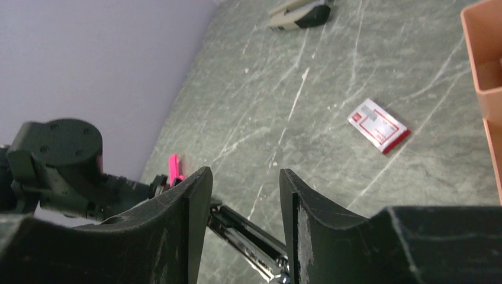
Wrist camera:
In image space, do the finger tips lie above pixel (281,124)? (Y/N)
N.
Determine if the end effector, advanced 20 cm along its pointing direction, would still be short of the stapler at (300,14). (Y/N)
Y.
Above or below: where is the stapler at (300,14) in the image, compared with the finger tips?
In the image, the stapler at (300,14) is above the finger tips.
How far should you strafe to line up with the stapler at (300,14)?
Just about 3.4 in to the right.
